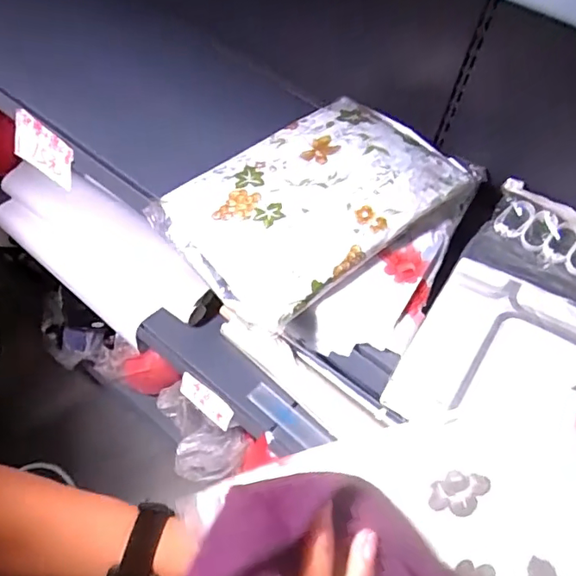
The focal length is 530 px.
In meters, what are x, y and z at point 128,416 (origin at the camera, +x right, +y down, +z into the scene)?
(-0.485, 0.393, 1.600)

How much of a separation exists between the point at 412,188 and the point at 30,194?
976mm

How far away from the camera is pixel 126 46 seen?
0.805 meters

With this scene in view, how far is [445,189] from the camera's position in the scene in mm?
640

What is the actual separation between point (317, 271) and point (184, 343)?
0.572 meters

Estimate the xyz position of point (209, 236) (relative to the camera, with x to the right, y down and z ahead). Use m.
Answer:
(-0.094, -0.061, 0.624)

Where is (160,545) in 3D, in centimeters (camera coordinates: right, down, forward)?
(-8.3, 16.7, 34.1)

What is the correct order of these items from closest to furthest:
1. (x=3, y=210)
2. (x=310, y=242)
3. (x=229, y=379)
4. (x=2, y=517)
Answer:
1. (x=2, y=517)
2. (x=310, y=242)
3. (x=229, y=379)
4. (x=3, y=210)

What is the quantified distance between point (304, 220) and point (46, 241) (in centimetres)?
89.9

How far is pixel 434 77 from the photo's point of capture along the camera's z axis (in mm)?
732

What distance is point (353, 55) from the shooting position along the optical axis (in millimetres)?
668

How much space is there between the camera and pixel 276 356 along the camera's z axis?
103.1cm

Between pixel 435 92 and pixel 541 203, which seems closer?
pixel 541 203

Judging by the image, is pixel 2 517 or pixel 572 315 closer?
pixel 2 517

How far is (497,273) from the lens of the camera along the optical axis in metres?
0.644

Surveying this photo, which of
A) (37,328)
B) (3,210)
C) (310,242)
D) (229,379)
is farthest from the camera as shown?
(37,328)

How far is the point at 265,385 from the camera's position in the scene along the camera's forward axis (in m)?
1.036

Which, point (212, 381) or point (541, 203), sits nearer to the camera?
point (541, 203)

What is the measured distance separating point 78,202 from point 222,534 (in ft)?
3.675

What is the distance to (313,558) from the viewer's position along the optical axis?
276 millimetres

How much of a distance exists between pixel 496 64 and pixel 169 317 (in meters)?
0.754

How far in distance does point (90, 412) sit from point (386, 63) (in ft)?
4.449

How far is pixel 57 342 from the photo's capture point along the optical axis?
59.60 inches
